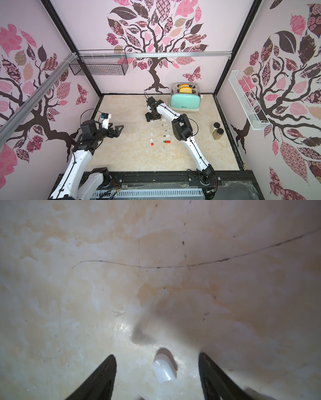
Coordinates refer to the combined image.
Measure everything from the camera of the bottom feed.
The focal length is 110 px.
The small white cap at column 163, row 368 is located 1.4 cm from the end effector's fingertips.
